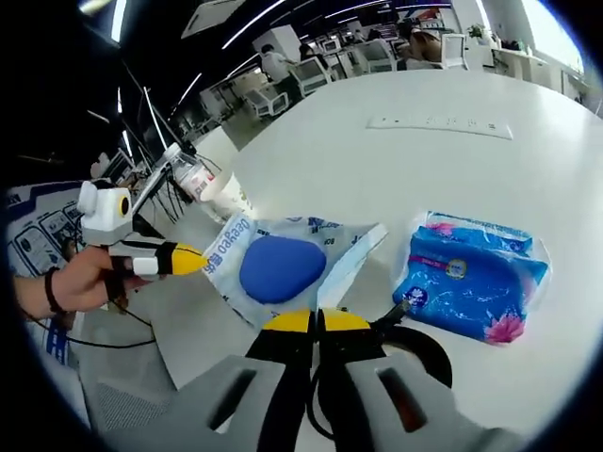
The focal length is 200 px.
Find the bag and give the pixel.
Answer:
[283, 268]

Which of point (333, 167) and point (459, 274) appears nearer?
point (459, 274)

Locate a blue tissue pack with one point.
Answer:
(476, 277)

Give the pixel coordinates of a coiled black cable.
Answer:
(415, 344)

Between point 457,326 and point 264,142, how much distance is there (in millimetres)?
620

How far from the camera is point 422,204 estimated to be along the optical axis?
199 mm

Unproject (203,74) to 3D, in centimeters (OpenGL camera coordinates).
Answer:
(-276.5, 379.1, -358.9)

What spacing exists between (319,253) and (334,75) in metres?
3.085

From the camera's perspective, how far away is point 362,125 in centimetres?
38.0

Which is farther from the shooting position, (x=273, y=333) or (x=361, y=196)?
(x=361, y=196)

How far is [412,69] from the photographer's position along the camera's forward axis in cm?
156.8

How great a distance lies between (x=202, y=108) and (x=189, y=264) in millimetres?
5731

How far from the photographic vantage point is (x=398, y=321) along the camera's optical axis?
0.124 m

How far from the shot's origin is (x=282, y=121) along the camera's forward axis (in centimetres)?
65.1

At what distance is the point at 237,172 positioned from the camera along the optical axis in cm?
50.0

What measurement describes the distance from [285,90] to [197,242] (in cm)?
319.5

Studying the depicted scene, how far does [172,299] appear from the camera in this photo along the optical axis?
11.02 inches

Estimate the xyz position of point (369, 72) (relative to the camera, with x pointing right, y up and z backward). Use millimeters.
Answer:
(811, 2019, -2090)

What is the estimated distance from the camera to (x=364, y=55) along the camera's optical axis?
1911 millimetres

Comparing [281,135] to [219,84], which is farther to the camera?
[219,84]
